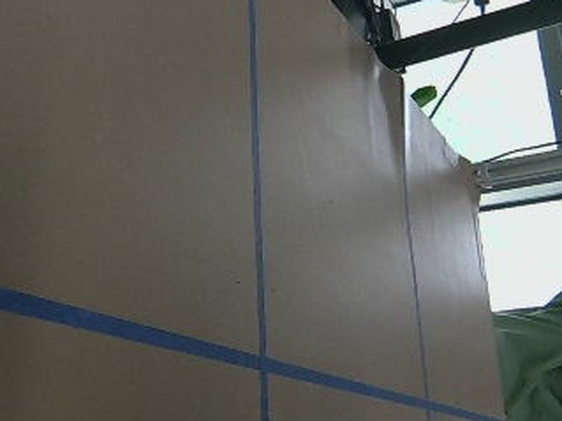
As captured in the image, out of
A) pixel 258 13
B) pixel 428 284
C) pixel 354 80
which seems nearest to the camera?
pixel 258 13

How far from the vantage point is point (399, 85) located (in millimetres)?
1063

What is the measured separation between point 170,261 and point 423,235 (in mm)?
601

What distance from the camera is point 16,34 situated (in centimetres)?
39.6

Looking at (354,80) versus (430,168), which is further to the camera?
(430,168)

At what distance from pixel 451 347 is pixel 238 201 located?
56.3 centimetres

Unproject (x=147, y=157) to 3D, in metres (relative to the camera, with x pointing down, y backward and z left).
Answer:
(-0.032, -0.492, 0.081)

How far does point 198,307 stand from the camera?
0.519 m

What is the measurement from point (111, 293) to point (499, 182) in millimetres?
1067

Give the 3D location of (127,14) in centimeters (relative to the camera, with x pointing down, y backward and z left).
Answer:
(-12.2, -49.6, 9.5)

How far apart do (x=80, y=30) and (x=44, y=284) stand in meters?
0.149

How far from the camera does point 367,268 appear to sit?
2.729 feet

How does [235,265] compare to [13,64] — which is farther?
[235,265]

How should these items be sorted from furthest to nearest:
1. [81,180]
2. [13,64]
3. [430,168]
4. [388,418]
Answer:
[430,168]
[388,418]
[81,180]
[13,64]

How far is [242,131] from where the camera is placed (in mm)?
621

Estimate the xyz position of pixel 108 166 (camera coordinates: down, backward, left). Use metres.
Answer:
(-0.025, -0.451, 0.097)

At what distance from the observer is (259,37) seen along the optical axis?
2.228 feet

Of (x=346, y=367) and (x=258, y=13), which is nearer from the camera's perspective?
(x=258, y=13)

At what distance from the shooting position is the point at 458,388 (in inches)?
41.91

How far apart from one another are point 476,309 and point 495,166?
277mm

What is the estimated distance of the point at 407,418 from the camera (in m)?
0.865

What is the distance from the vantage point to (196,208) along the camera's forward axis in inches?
21.12

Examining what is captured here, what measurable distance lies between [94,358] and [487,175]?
1.080 metres
